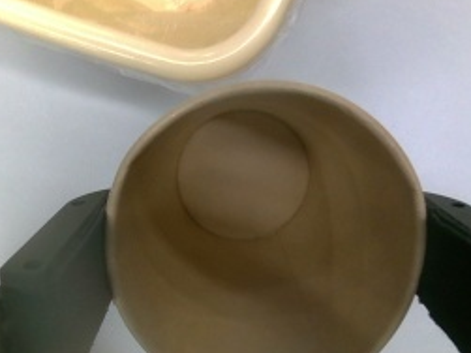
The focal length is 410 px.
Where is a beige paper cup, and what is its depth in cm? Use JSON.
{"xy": [265, 209], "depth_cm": 16.4}
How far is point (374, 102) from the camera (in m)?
0.27
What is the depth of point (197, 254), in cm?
13.9
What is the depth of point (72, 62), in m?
0.26
